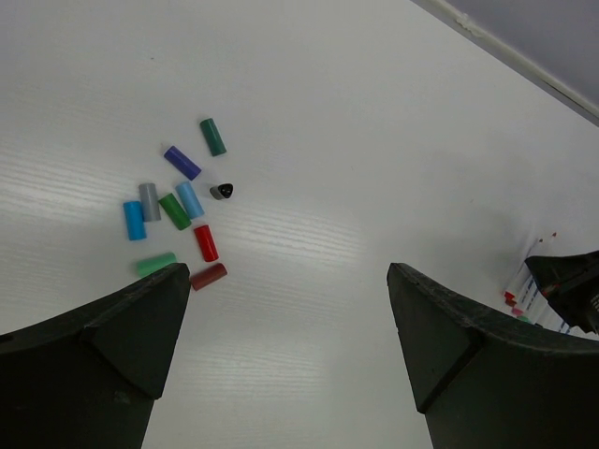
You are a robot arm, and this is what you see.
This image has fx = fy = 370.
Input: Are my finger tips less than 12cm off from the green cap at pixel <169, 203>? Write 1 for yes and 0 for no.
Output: 0
